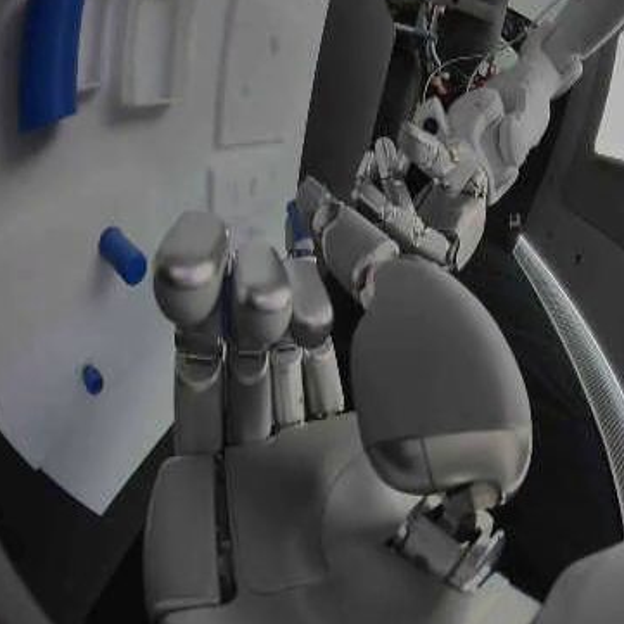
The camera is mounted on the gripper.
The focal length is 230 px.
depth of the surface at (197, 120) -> 0.146m
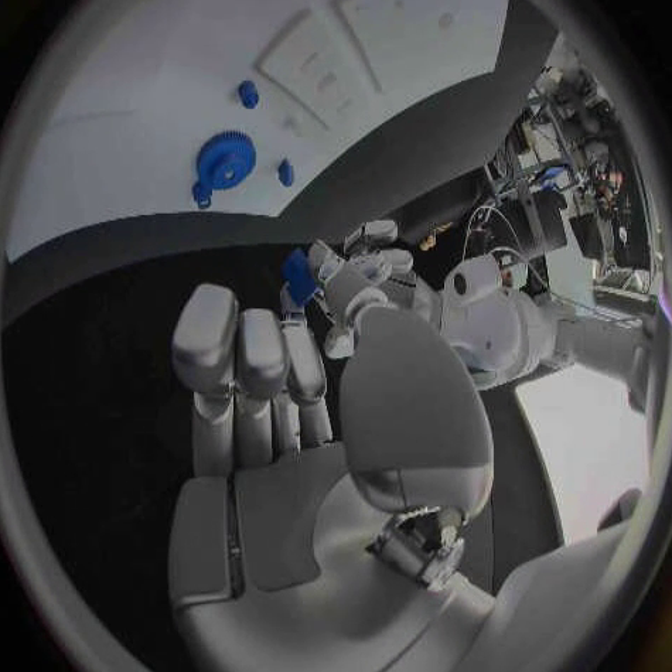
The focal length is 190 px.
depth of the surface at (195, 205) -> 0.172m
